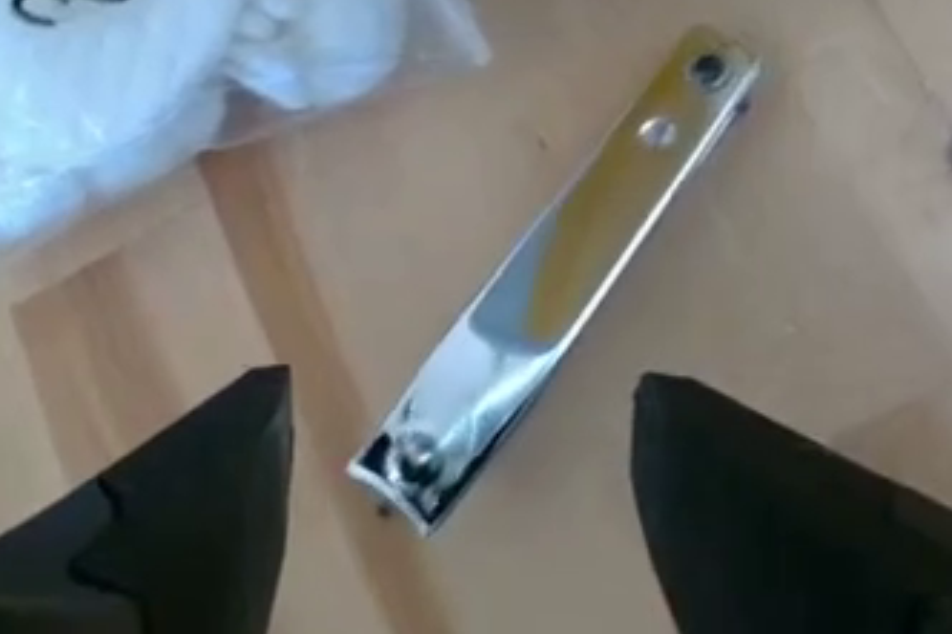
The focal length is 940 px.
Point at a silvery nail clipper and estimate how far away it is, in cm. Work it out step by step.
Pixel: (560, 319)
Endpoints: (383, 509), (732, 43)
Apparent size = √((732 − 383)² + (509 − 43)²) = 582 px
Actual size ≈ 8.1 cm
Distance from the camera = focal length × actual size / apparent size = 940 × 8.1 / 582 = 13.1 cm
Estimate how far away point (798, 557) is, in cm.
7.1
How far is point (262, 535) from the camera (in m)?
0.089
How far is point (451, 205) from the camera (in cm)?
14.3
